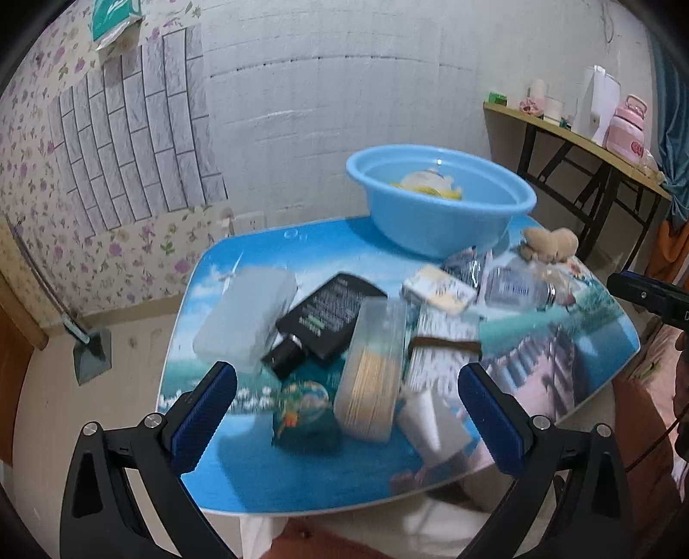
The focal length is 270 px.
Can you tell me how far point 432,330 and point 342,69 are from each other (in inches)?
28.89

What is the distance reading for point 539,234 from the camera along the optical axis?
0.910 feet

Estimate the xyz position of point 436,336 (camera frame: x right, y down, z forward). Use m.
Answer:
(0.067, 0.037, 0.186)

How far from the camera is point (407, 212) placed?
0.857 feet

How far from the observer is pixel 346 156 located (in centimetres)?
74.2

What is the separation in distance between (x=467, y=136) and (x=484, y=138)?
0.08 metres

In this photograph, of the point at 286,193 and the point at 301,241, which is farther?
the point at 286,193

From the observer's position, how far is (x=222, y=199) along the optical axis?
0.74 m

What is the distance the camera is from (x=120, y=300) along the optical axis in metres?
0.86

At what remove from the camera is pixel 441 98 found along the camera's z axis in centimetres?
64.6

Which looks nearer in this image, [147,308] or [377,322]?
[377,322]

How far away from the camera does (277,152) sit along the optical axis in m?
0.68

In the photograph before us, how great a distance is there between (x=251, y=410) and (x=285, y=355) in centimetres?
5.2

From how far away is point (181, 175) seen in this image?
642 millimetres

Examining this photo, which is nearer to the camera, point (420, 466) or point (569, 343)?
point (420, 466)

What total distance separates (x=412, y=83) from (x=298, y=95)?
1.130ft

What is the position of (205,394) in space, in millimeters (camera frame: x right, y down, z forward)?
(-50, 38, 78)

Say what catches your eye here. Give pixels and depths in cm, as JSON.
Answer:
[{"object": "green packet", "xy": [308, 413], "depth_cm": 16.5}, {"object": "banded pack", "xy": [444, 340], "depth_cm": 18.2}, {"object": "small yellow-white box", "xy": [439, 288], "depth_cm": 23.9}, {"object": "blue basin", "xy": [439, 224], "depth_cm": 25.4}, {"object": "frosted box", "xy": [246, 318], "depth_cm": 21.2}, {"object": "picture-printed table", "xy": [556, 344], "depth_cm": 20.5}]
